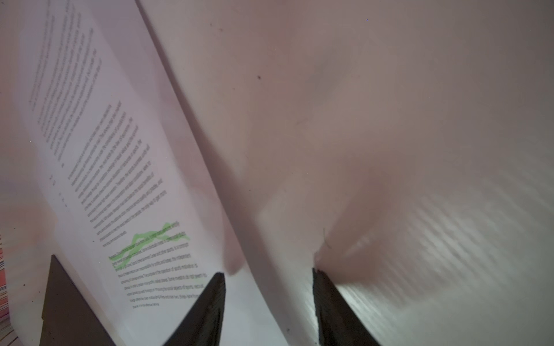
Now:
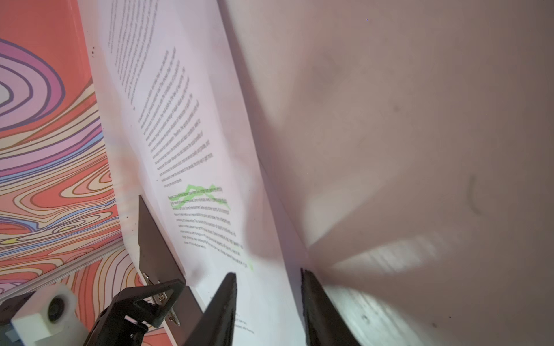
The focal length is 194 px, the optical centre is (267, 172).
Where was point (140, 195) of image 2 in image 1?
[54, 255]
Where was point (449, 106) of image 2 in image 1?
[313, 193]
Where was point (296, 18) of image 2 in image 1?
[228, 132]
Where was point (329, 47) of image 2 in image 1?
[251, 153]
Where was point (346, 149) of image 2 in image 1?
[266, 213]
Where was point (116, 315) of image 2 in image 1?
out of view
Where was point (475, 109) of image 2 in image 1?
[323, 196]
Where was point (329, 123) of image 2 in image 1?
[255, 197]
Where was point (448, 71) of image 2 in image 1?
[310, 176]
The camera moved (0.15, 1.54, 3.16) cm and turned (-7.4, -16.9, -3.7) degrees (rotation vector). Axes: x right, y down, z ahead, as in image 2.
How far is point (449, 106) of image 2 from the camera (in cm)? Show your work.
In image 1: (313, 193)
Lens distortion: small
Without the rotation = (313, 193) rotated by (7.4, 16.9, 3.7) degrees = (379, 174)
Disparity in x = 379 - 449 = -70 px
Pixels from centre = 379 - 267 = 112 px
Depth = (focal length · move right - pixels from centre · move ahead) / disparity = (194 · 0.15 - 112 · 3.16) / (-70) = (29.1 - 353.92) / (-70) = -324.82 / (-70) = 4.6 cm
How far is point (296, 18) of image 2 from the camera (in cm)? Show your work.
In image 1: (228, 132)
Lens distortion: small, but non-square pixels can throw off triangulation
Estimated depth ≈ 6.3 cm
